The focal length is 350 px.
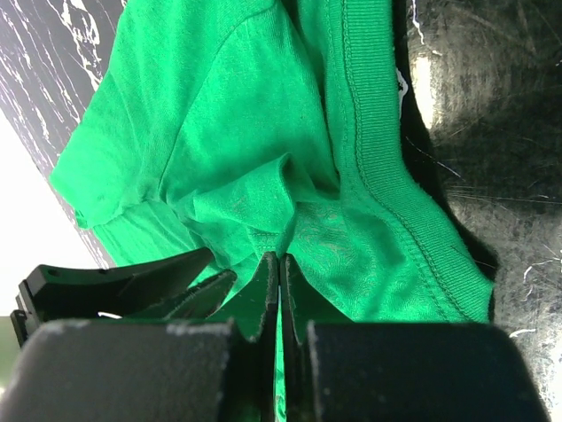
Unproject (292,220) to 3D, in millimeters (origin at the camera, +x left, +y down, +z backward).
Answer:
(-5, 4, -166)

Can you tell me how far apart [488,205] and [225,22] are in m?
0.127

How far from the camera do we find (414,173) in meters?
0.132

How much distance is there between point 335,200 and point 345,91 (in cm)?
5.1

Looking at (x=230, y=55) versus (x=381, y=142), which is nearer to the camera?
(x=381, y=142)

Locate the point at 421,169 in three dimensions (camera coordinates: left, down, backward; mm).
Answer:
(-53, -15, -129)

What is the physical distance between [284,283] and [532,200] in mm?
83

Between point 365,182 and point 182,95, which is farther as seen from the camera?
point 182,95

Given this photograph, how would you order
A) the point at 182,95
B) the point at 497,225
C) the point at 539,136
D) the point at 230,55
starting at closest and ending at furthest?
the point at 539,136, the point at 497,225, the point at 230,55, the point at 182,95

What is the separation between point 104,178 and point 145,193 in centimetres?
11.1

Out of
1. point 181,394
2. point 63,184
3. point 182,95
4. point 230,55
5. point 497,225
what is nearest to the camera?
point 181,394

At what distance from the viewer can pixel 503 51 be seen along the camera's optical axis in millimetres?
95

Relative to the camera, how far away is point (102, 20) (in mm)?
231

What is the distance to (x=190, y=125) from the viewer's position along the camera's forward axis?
0.655ft

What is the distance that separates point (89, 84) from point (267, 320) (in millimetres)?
303

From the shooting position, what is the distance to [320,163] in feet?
0.493

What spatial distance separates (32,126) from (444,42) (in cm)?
60.6

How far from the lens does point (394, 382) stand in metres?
0.030

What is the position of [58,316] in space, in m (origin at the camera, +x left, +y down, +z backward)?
(0.137, 0.065, -0.212)

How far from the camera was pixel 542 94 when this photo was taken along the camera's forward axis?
9.4 centimetres

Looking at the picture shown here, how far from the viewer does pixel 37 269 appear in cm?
21.3

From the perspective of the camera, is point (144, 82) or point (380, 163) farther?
point (144, 82)

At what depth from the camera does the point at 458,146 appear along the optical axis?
11.6cm
